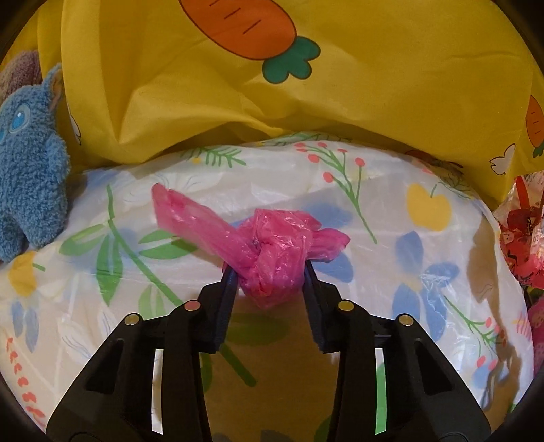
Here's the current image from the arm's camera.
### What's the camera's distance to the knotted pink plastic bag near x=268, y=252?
about 0.102 metres

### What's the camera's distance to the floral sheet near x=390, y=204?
about 0.181 metres

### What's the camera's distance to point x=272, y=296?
about 0.103 metres

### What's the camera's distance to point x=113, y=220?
about 0.136 metres

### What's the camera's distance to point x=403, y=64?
about 0.120 metres

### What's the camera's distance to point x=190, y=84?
about 0.164 metres

